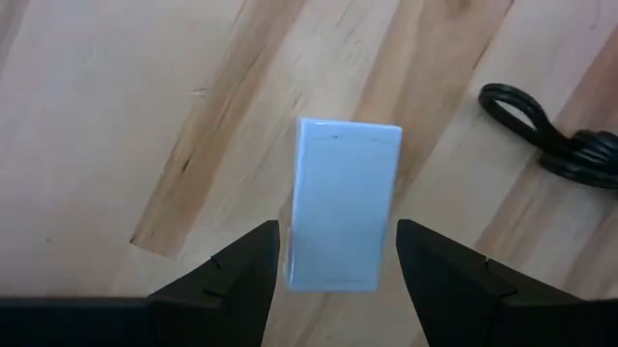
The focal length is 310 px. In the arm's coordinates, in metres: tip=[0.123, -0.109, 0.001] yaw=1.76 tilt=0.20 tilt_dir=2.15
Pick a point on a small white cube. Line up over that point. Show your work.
Small white cube: pixel (346, 149)
Spot straight below the gripper: (340, 231)
Offset right in the picture ≈ 0.002 m
Offset up in the picture ≈ 0.029 m
Picture right, in the arm's axes = (cos(yaw), sin(yaw)) = (cos(1.76), sin(1.76)) = (-0.188, 0.982)
Picture up, in the arm's axes = (-sin(yaw), cos(yaw)) = (-0.982, -0.188)
Move = offset right * picture right + offset up * picture up = 0.002 * (-0.188, 0.982) + 0.029 * (-0.982, -0.188) = (-0.029, -0.003) m
New position = tip + move = (0.123, -0.109) + (-0.029, -0.003) = (0.094, -0.112) m
Distance to move = sqrt((-0.029)^2 + (-0.003)^2) = 0.029 m
Lined up before the move (within 0.02 m)? 0.029 >= 0.02, so no
